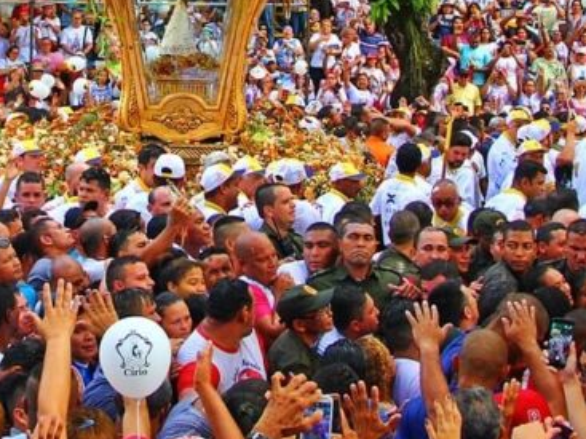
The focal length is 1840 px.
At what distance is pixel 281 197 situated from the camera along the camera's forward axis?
11.4m

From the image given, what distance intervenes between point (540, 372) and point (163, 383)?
4.34 feet

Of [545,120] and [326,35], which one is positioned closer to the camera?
[545,120]

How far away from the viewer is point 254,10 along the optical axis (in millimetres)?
16790

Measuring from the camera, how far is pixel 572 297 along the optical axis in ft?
30.4

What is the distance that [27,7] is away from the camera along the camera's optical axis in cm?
2610

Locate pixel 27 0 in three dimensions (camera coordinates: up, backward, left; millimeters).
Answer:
(3062, -25984, 3699)

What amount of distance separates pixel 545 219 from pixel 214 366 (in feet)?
14.5

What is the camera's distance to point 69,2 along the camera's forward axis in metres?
24.6

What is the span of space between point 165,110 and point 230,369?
9430 millimetres

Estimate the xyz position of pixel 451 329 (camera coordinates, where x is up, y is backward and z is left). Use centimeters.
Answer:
(-47, -787, -68)

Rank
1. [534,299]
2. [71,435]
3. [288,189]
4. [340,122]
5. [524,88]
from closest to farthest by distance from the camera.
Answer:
1. [71,435]
2. [534,299]
3. [288,189]
4. [340,122]
5. [524,88]

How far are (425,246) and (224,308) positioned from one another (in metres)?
2.61

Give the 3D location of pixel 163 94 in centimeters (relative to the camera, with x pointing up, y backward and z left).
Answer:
(115, -1700, 119)

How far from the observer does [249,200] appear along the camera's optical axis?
1310 centimetres

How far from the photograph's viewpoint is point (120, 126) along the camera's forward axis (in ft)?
55.7

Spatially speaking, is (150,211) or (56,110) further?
(56,110)

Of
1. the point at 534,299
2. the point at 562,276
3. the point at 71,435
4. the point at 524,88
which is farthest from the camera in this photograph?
the point at 524,88

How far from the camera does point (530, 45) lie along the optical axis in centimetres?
2617

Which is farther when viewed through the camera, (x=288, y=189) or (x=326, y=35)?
(x=326, y=35)

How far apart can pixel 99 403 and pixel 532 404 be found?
162cm

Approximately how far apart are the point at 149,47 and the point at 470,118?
11.2 feet

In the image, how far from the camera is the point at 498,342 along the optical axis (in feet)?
21.7
